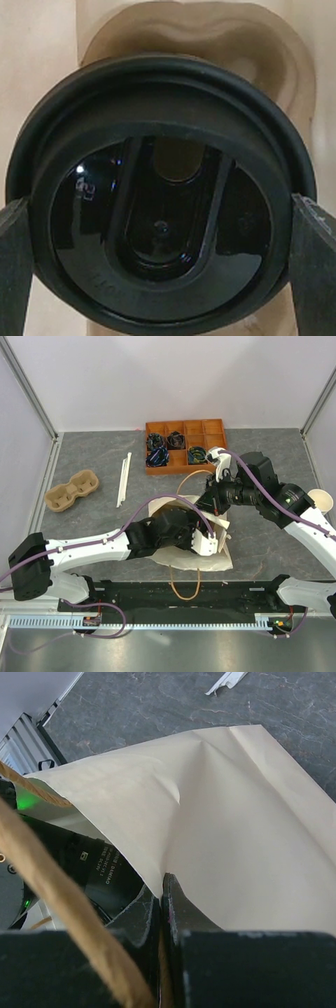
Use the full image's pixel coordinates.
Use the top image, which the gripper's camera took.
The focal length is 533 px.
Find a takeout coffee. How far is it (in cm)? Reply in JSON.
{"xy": [160, 172], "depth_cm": 14.5}
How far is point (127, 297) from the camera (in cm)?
15.3
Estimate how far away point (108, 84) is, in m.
0.14
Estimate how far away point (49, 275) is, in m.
0.15
